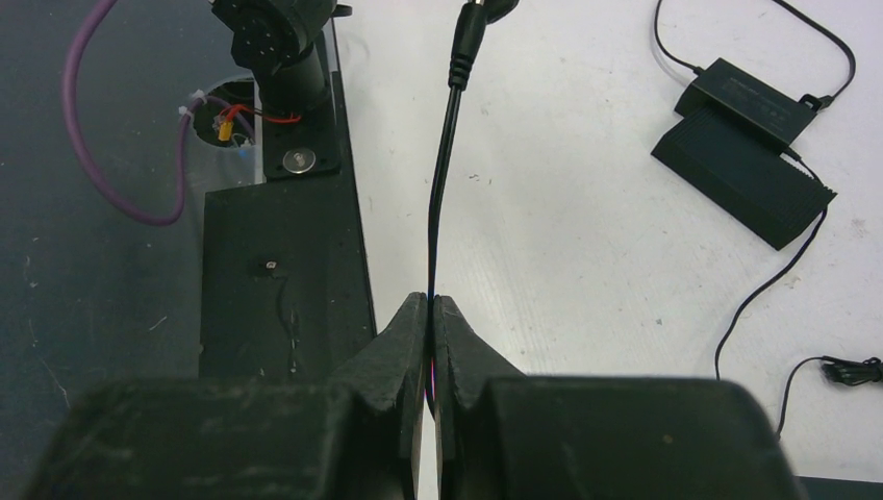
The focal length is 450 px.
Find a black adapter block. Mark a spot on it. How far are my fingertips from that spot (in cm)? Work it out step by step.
Where the fingertips would meet: pixel (428, 304), depth ~ 14.9 cm
Black adapter block: pixel (712, 150), depth ~ 40.8 cm
Forward = object depth - fingertip depth = 40.8 - 14.9 = 25.9 cm
Right of the fingertips ~ 25.3 cm
Down from the fingertips ~ -10.8 cm
Total distance = sqrt(forward**2 + right**2 + down**2) = sqrt(25.9**2 + 25.3**2 + (-10.8)**2) = 37.8 cm
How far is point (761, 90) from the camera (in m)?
0.430
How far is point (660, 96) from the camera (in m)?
0.474
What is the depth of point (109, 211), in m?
0.400
